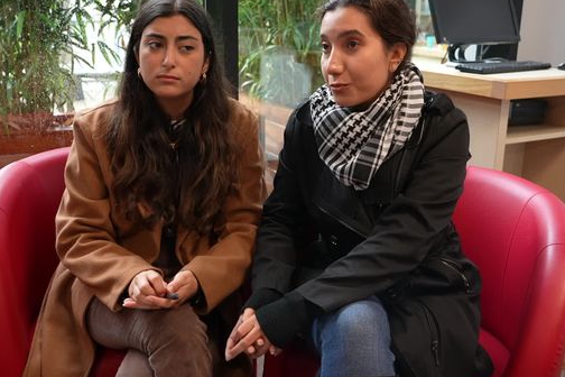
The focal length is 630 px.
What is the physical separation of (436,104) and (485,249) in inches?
14.9

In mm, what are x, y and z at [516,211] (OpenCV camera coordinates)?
(513, 50, 1390)

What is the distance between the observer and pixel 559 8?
122 inches

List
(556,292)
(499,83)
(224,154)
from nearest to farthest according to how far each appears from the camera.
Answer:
1. (556,292)
2. (224,154)
3. (499,83)

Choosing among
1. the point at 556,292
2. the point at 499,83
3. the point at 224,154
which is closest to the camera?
the point at 556,292

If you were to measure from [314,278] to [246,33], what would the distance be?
1.49 metres

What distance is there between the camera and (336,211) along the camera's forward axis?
1.36 m

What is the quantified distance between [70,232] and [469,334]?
85 cm

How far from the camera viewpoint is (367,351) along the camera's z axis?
1.10 meters

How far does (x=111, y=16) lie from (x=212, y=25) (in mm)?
765

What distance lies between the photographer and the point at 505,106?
6.94ft

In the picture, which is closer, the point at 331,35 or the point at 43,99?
the point at 331,35

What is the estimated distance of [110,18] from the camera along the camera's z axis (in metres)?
2.12

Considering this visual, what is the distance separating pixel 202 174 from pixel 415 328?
573mm

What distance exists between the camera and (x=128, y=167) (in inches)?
54.8

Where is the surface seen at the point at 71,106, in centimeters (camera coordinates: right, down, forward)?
(-71, -28, 212)

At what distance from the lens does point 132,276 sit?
50.8 inches

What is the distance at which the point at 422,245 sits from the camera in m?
1.24

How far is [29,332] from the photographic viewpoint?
4.55 feet

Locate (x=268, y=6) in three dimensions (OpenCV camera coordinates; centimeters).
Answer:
(-6, -74, 257)

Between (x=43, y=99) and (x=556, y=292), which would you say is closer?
(x=556, y=292)

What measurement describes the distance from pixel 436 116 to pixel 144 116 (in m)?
0.65
